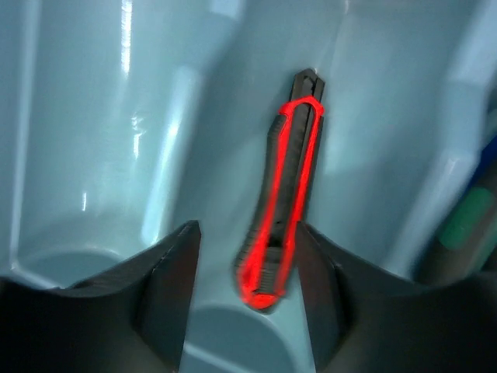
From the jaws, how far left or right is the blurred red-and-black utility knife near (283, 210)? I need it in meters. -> Right by 0.023 m
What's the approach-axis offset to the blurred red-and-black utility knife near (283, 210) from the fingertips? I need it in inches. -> 1.2 in
